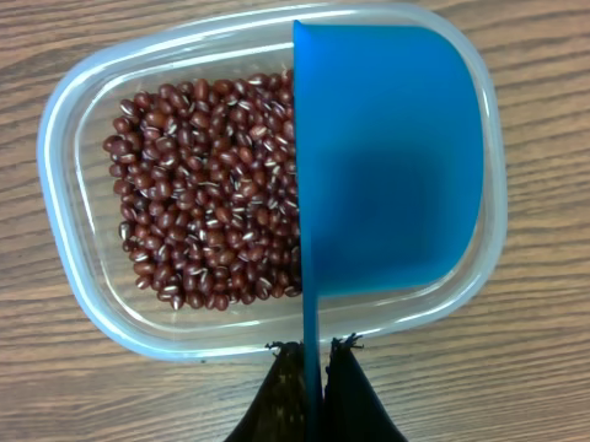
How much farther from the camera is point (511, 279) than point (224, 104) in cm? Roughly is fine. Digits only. 4
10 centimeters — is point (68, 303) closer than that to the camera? No
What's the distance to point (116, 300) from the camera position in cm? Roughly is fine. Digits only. 23
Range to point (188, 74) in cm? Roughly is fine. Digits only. 20
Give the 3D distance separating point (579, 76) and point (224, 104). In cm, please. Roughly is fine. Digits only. 18
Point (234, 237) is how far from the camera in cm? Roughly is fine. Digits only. 18
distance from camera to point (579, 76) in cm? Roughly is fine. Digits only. 19
